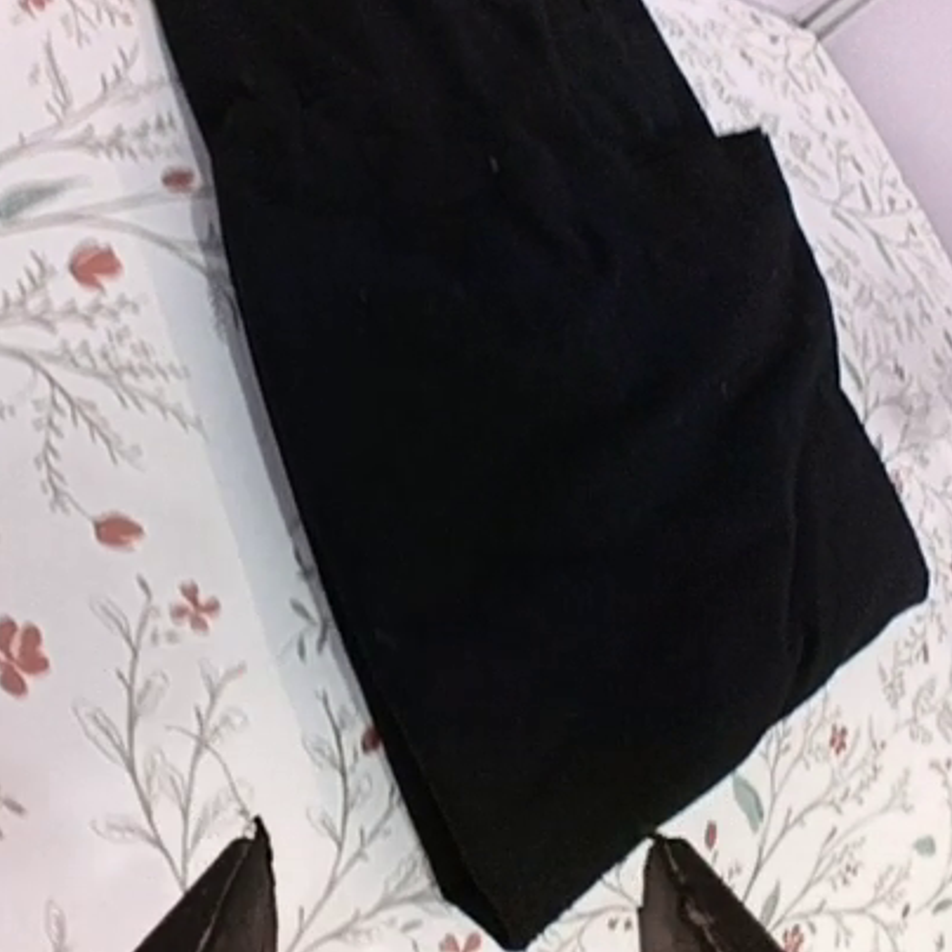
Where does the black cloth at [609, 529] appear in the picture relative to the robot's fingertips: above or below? In the picture, the black cloth at [609, 529] is above the robot's fingertips.
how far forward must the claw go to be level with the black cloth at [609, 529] 15.9 cm in the pointing direction.
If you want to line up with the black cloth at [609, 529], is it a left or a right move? The black cloth at [609, 529]? right.
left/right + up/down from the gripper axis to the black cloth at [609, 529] It's 4.8 cm right and 3.9 cm down in the gripper's frame.
